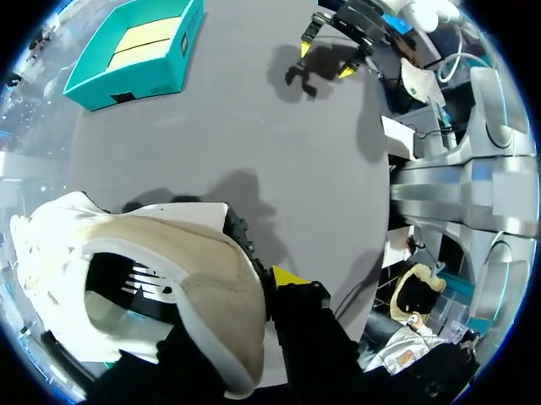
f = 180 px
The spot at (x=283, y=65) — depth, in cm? Depth: 38 cm.
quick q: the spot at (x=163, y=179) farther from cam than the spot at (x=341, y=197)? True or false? false
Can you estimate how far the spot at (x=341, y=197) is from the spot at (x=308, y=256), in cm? approx 18 cm
